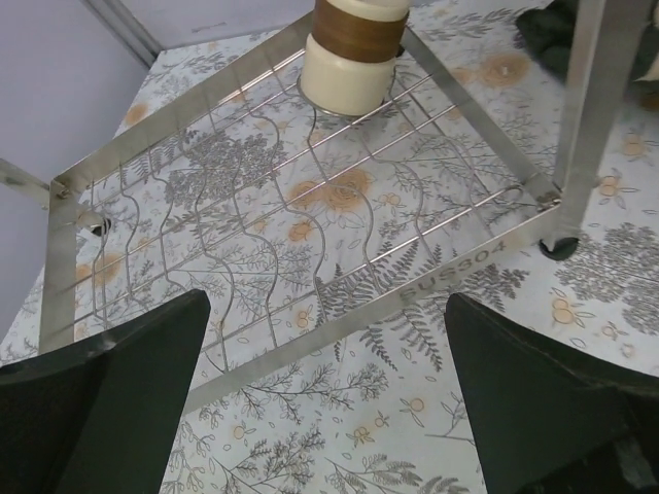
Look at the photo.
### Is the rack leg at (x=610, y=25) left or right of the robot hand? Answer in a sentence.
With respect to the fingers, the rack leg at (x=610, y=25) is located on the right.

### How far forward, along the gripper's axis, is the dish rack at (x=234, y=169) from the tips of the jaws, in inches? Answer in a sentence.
Depth-wise, along the approach, the dish rack at (x=234, y=169) lies in front of the fingers by 10.1 inches.

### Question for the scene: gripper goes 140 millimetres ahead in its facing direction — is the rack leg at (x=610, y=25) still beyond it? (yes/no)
no

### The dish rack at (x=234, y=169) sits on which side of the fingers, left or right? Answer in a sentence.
To reach the dish rack at (x=234, y=169), the hand has to go left.

